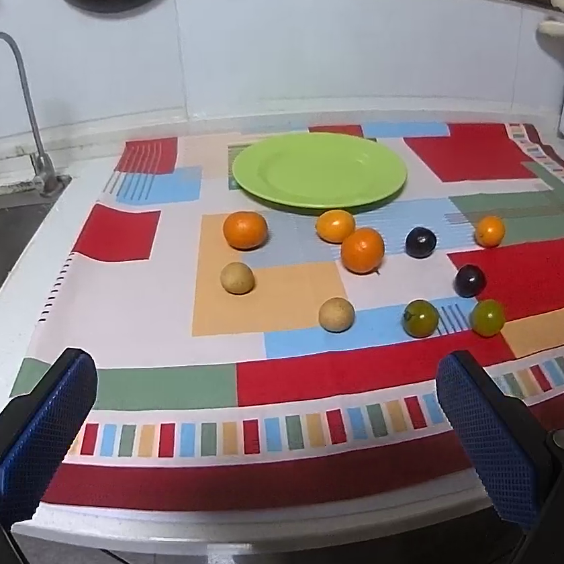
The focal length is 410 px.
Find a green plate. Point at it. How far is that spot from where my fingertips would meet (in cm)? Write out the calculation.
Where the fingertips would meet: at (265, 342), depth ≈ 13.1 cm
Green plate: at (306, 171), depth ≈ 52.8 cm
Ahead = object depth − fingertip depth = 52.8 − 13.1 = 39.7 cm
Right of the fingertips ≈ 5.2 cm
Down from the fingertips ≈ -11.7 cm
Straight-line distance = √(ahead² + right² + down²) = √(39.7² + 5.2² + (-11.7)²) = 41.7 cm
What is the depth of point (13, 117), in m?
0.594
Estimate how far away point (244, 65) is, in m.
0.592
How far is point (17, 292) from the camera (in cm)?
35.3
